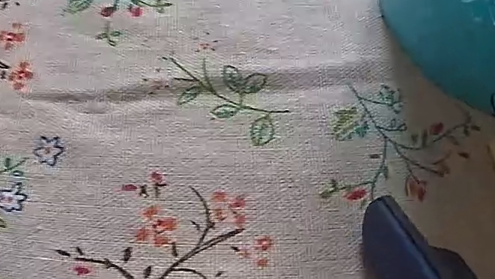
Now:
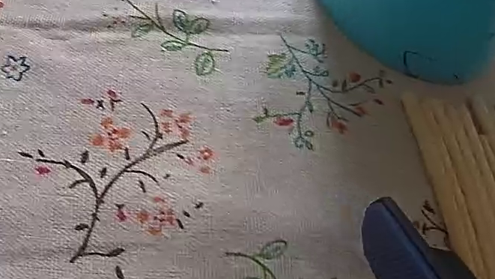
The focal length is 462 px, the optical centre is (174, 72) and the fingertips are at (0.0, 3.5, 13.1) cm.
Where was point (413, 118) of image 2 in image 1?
out of view
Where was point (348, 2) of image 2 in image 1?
[425, 37]
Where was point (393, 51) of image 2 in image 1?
[478, 90]
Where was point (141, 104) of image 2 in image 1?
[189, 187]
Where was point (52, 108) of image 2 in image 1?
[90, 197]
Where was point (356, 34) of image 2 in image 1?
[436, 73]
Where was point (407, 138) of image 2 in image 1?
out of view
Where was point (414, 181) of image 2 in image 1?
out of view
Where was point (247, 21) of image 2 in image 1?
[310, 71]
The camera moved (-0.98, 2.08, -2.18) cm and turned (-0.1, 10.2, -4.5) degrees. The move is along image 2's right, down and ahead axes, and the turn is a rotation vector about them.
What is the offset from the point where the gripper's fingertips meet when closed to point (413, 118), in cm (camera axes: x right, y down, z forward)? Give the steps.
Match in image 1: out of view, so can't triangulate
Depth by eye ≈ 15.3 cm
Right of the camera ≈ 8.8 cm
Down from the camera ≈ 1.7 cm
Offset = (right, down, depth) - fingertips = (8.8, 1.7, 15.3) - (0.0, 3.5, 13.1) = (8.8, -1.8, 2.2) cm
If I closed now, would that point be between the fingertips? no
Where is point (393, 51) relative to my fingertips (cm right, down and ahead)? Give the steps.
Match in image 1: (478, 90)
Lens distortion: too large to triangulate
Depth by eye ≈ 16.0 cm
Right of the camera ≈ 8.3 cm
Down from the camera ≈ -0.8 cm
Offset = (right, down, depth) - fingertips = (8.3, -0.8, 16.0) - (0.0, 3.5, 13.1) = (8.3, -4.3, 2.9) cm
If I closed now, would that point be between the fingertips? no
